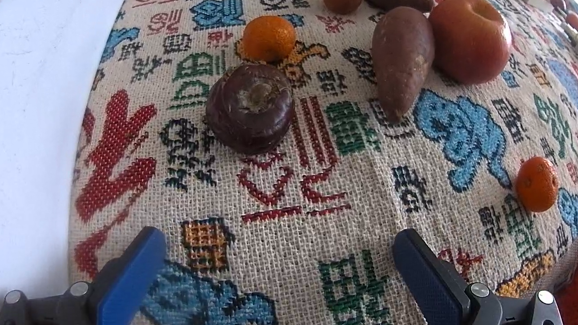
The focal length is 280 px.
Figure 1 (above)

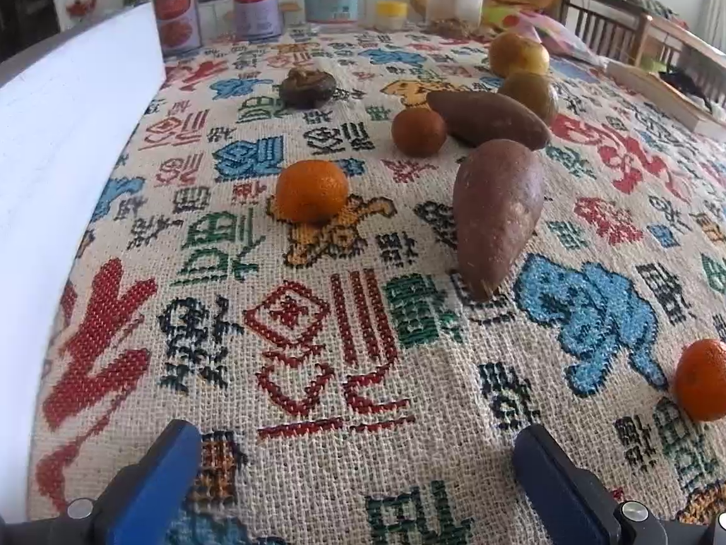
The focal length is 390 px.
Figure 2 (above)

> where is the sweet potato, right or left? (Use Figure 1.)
right
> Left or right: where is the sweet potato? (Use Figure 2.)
right
